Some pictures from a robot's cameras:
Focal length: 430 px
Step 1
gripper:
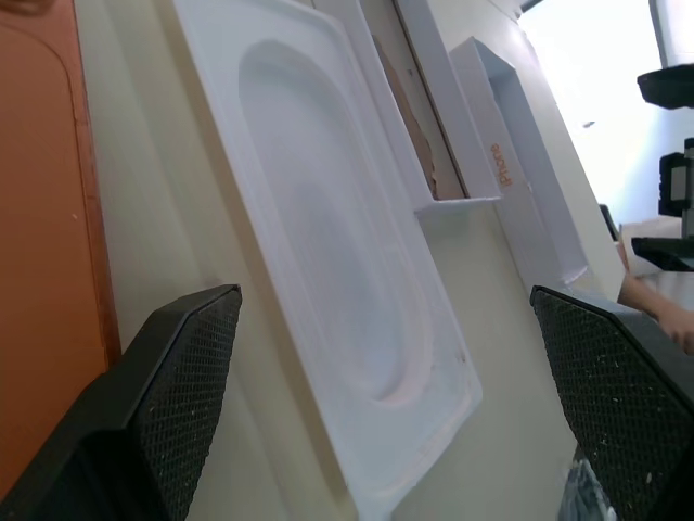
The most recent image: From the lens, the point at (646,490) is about 62 mm away.
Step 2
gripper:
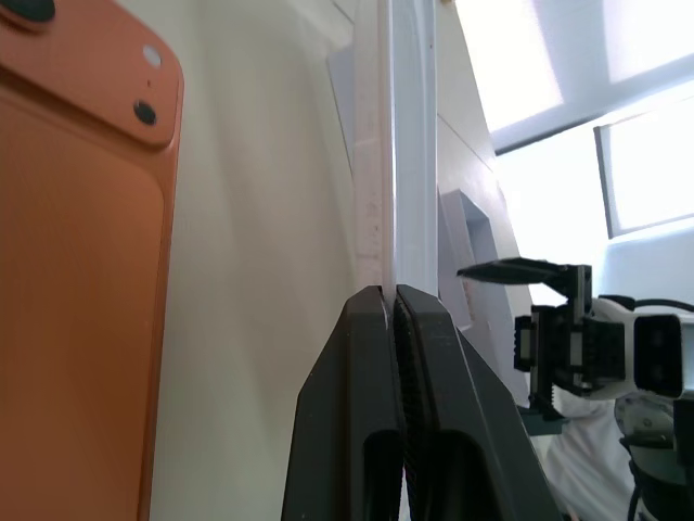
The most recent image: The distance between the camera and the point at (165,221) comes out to 127 mm.
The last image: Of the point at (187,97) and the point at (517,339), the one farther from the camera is the point at (517,339).
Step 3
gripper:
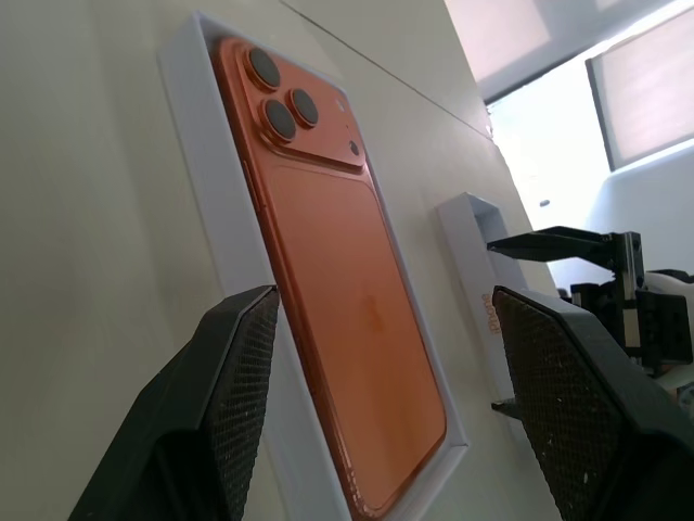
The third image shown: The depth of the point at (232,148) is 139 mm.
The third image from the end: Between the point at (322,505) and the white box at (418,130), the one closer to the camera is the point at (322,505).
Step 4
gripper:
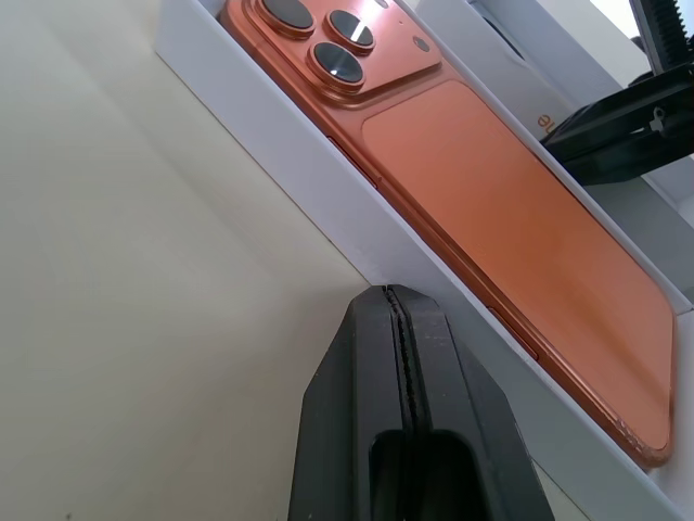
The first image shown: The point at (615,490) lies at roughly 69 mm from the camera.
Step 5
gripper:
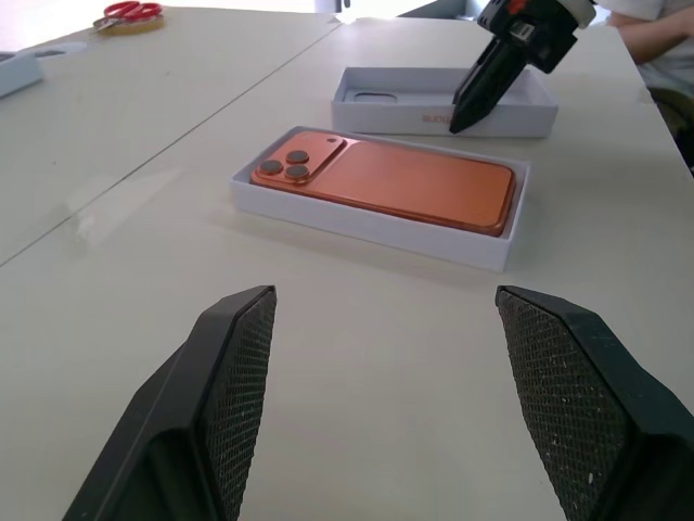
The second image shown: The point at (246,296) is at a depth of 169 mm.
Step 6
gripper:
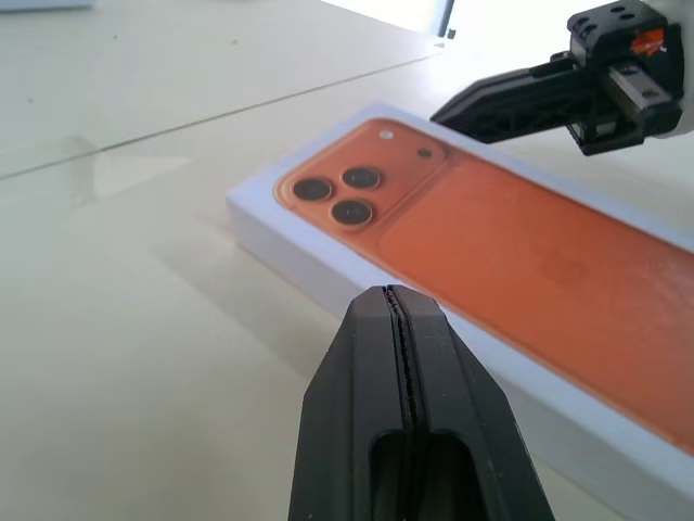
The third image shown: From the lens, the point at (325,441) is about 128 mm away.
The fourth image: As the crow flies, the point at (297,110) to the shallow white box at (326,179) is 16 mm.
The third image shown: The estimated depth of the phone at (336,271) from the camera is 161 mm.
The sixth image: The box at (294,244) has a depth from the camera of 146 mm.
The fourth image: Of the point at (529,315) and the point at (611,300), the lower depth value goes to the point at (529,315).
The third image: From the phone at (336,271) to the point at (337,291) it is 8 mm.
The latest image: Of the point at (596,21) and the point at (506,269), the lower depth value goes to the point at (506,269).
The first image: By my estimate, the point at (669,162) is 253 mm from the camera.
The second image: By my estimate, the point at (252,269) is 175 mm from the camera.
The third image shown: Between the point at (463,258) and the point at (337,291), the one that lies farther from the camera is the point at (463,258).
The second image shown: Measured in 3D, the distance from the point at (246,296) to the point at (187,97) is 82 mm.
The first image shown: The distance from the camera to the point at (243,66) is 137 mm.
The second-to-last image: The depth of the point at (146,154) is 360 mm.
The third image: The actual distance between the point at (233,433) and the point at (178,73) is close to 136 mm.
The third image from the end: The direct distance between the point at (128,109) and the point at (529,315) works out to 105 mm.
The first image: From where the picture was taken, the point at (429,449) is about 151 mm away.
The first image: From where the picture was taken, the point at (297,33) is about 170 mm away.
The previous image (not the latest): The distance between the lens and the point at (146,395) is 64 mm.
